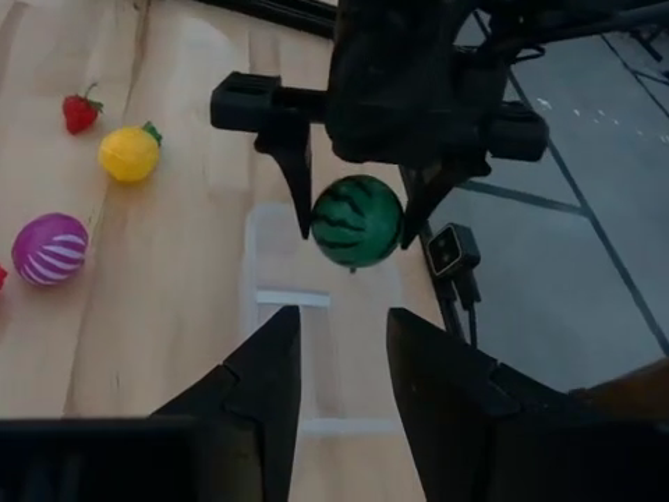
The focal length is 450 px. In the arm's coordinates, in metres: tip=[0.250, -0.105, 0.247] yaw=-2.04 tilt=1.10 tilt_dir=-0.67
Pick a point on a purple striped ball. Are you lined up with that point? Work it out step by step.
Purple striped ball: at (52, 239)
Where the gripper would land if it went straight down: below the image
Gap right in the image ~ -0.129 m
Gap up in the image ~ 0.162 m
Image right, in the arm's axes = (cos(yaw), sin(yaw)) = (cos(-2.04), sin(-2.04)) = (-0.452, -0.892)
Image up, in the arm's axes = (-sin(yaw), cos(yaw)) = (0.892, -0.452)
Move = gap right * image right + gap up * image up = -0.129 * (-0.452, -0.892) + 0.162 * (0.892, -0.452) = (0.203, 0.042) m
Goal = tip + move = (0.250, -0.105) + (0.203, 0.042) = (0.453, -0.063) m
Distance to move = sqrt(0.203**2 + 0.042**2) = 0.207 m
Lined up (within 0.02 m)? 0.207 >= 0.02, so no
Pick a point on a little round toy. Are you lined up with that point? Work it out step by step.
Little round toy: at (358, 209)
Where the gripper would land if it went straight down: below the image
Gap right in the image ~ 0.056 m
Gap up in the image ~ 0.147 m
Image right, in the arm's axes = (cos(yaw), sin(yaw)) = (cos(-2.04), sin(-2.04)) = (-0.452, -0.892)
Image up, in the arm's axes = (-sin(yaw), cos(yaw)) = (0.892, -0.452)
Move = gap right * image right + gap up * image up = 0.056 * (-0.452, -0.892) + 0.147 * (0.892, -0.452) = (0.106, -0.116) m
Goal = tip + move = (0.250, -0.105) + (0.106, -0.116) = (0.356, -0.221) m
Distance to move = sqrt(0.106**2 + (-0.116)**2) = 0.157 m
Lined up (within 0.02 m)? 0.157 >= 0.02, so no
